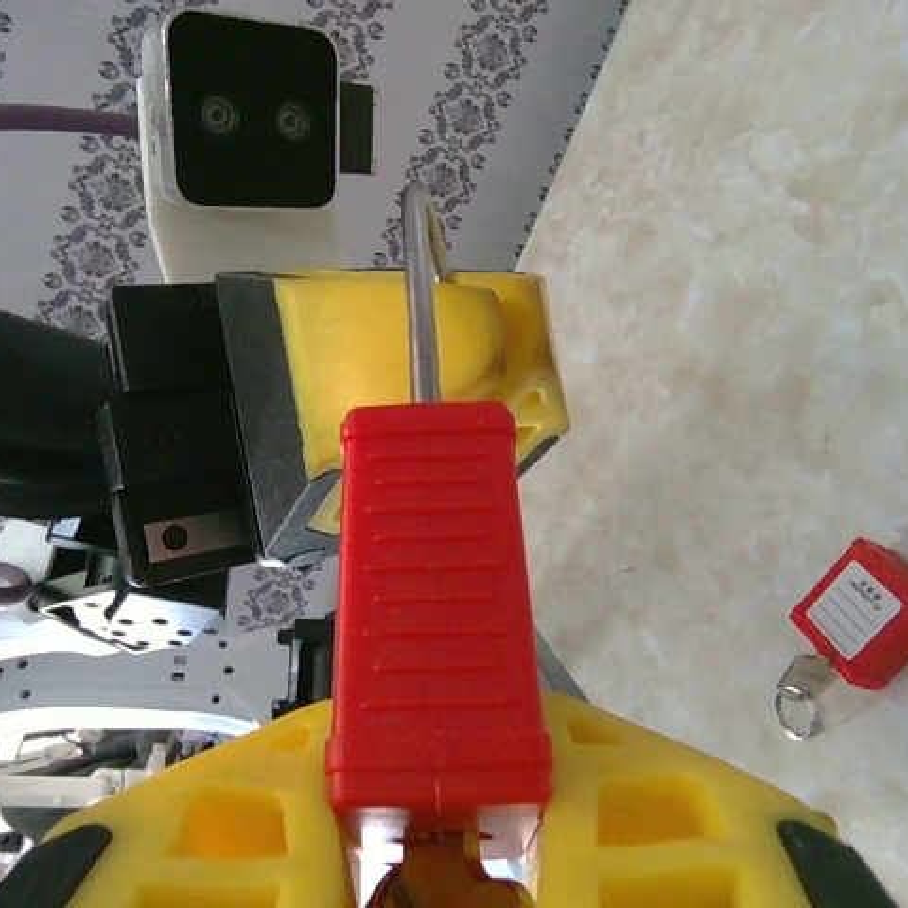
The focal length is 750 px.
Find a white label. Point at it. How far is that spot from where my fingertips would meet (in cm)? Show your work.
Where the fingertips would meet: pixel (421, 743), depth ≈ 9.3 cm
White label: pixel (855, 606), depth ≈ 28.8 cm
Ahead = object depth - fingertip depth = 28.8 - 9.3 = 19.5 cm
Right of the fingertips ≈ 17.1 cm
Down from the fingertips ≈ 2.1 cm
Total distance = √(ahead² + right² + down²) = √(19.5² + 17.1² + 2.1²) = 26.0 cm
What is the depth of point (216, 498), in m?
0.174
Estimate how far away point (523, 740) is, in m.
0.068
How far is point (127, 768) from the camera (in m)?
1.259
